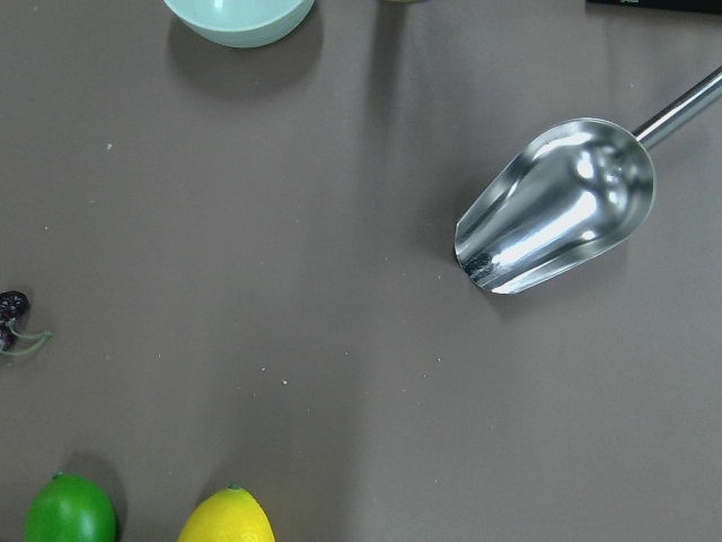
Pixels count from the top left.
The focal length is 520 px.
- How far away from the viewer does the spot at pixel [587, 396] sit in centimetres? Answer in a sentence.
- The spot at pixel [587, 396] has a depth from the camera of 38.4 centimeters.
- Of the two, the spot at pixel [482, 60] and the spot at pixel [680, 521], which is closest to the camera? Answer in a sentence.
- For the spot at pixel [482, 60] versus the spot at pixel [680, 521], closer to the camera is the spot at pixel [680, 521].
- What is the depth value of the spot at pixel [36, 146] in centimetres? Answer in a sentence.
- The camera sees the spot at pixel [36, 146] at a depth of 44.3 centimeters.
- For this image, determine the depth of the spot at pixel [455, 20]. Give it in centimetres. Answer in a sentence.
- The camera is separated from the spot at pixel [455, 20] by 44.3 centimeters.
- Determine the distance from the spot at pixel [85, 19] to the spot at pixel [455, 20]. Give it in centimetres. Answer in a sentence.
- A straight line from the spot at pixel [85, 19] to the spot at pixel [455, 20] would be 32.6 centimeters long.
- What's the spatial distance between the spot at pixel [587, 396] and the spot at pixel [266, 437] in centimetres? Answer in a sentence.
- Between the spot at pixel [587, 396] and the spot at pixel [266, 437], the distance is 23.9 centimeters.
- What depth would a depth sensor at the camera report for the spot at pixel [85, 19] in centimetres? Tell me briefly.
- The spot at pixel [85, 19] sits 46.2 centimeters from the camera.
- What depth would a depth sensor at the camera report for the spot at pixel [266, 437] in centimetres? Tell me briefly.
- The spot at pixel [266, 437] sits 39.1 centimeters from the camera.
